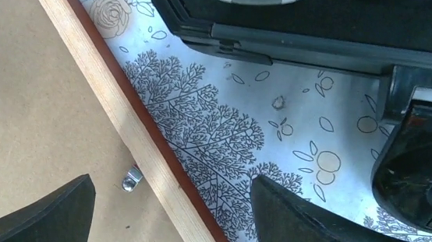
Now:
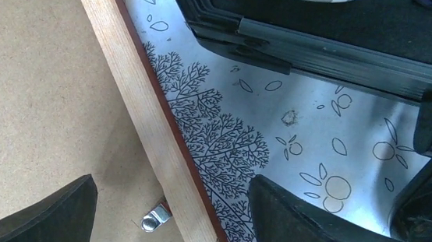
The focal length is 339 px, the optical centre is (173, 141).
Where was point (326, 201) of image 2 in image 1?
[319, 175]
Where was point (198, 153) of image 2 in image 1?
[202, 142]
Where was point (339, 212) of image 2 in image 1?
[332, 183]
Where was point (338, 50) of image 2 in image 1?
[294, 42]
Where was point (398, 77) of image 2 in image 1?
[350, 58]
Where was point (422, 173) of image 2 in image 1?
[389, 140]
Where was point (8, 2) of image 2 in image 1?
[32, 30]
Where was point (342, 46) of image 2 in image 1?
[297, 38]
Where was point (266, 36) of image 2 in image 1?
[234, 36]
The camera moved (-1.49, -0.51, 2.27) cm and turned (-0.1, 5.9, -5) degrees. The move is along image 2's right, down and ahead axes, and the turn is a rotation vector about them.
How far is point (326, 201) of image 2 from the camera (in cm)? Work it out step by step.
Same point in image 1: (319, 175)
Lens distortion: small
With the camera's turn undone = (319, 175) rotated by (0.1, -5.9, 5) degrees = (276, 184)
Parallax in x = 276 - 326 = -50 px
Pixels from centre = 276 - 173 = 103 px
Depth = (focal length · move right - pixels from centre · move ahead) / parallax = (339 · (-1.49) - 103 · 2.27) / (-50) = (-505.11 - 233.81) / (-50) = -738.92 / (-50) = 14.8 cm
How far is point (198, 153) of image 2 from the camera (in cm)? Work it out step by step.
Same point in image 1: (202, 142)
Lens distortion: small
With the camera's turn undone = (202, 142) rotated by (0.1, -5.9, 5) degrees = (167, 142)
Parallax in x = 167 - 198 = -31 px
Pixels from centre = 167 - 173 = -6 px
Depth = (focal length · move right - pixels from centre · move ahead) / parallax = (339 · (-1.49) - (-6) · 2.27) / (-31) = (-505.11 - (-13.62)) / (-31) = -491.49 / (-31) = 15.9 cm
